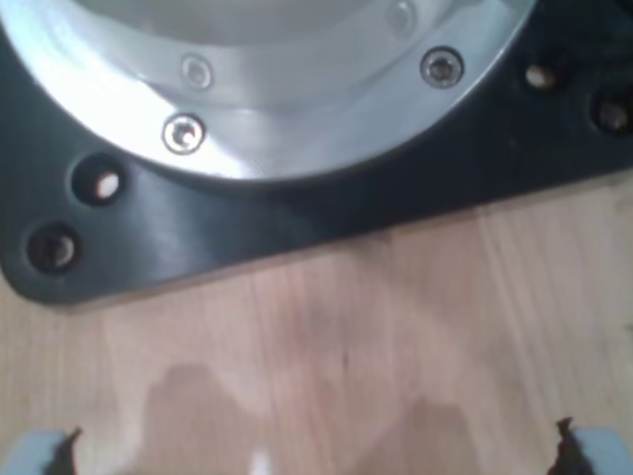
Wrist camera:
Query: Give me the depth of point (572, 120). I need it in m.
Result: 0.170 meters
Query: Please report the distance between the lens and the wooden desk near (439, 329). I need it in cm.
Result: 17.1 centimeters
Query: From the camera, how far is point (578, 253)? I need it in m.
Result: 0.170 meters
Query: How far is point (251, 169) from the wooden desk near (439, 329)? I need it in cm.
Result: 5.1 centimeters
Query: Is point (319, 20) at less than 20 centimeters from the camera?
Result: yep
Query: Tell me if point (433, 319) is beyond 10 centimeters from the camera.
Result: yep
